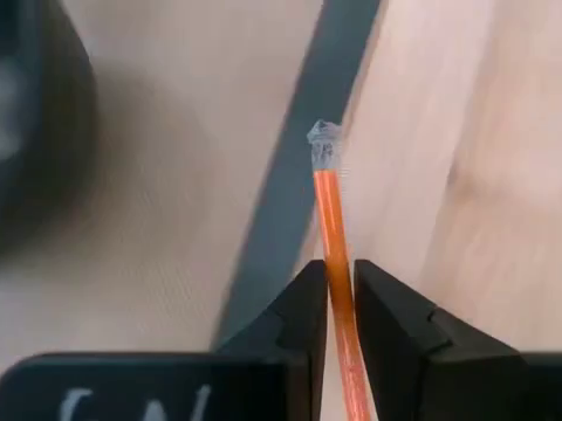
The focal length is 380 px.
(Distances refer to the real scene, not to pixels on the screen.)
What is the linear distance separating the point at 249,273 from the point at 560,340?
0.439 feet

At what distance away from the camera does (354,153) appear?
0.168 m

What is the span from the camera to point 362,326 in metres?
0.091

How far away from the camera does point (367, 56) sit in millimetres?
172

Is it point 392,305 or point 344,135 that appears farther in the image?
point 344,135

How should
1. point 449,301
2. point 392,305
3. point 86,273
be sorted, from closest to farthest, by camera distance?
point 392,305, point 449,301, point 86,273

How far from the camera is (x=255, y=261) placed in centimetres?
16.8

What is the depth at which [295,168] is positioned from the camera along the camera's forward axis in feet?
0.560

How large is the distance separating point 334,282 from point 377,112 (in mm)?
96

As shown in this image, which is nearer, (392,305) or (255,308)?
(392,305)

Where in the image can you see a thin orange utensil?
[329, 211]

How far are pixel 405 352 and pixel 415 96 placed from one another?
13.5 cm

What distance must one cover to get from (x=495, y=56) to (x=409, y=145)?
0.057 m

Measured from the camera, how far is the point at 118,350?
0.172m

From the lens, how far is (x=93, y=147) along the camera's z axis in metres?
0.185

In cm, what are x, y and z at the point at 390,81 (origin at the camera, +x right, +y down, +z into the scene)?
(5.0, -5.9, 17.0)

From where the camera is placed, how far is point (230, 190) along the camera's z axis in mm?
173

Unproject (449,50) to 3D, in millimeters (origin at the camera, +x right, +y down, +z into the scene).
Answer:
(77, -73, 168)
